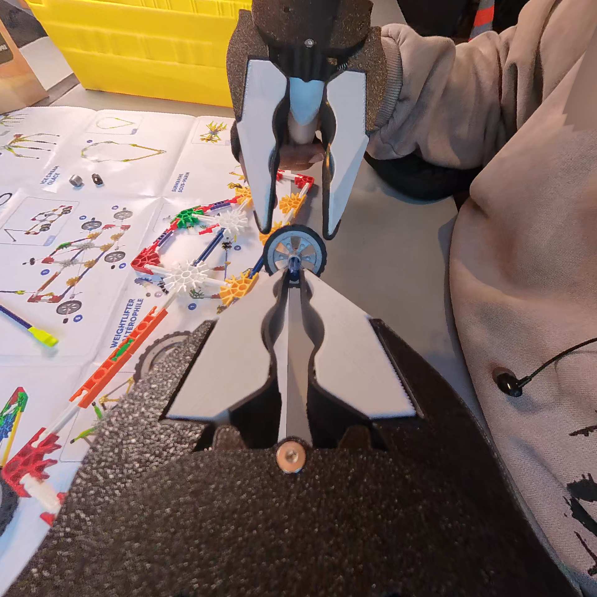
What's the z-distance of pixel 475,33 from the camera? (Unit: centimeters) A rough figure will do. 159 centimeters
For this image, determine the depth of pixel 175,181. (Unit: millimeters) 299 millimeters
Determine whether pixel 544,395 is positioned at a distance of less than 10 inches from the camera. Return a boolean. true
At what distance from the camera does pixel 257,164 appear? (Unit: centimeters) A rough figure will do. 15 centimeters
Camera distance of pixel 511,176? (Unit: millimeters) 200 millimeters
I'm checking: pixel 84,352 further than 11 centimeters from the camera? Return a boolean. true
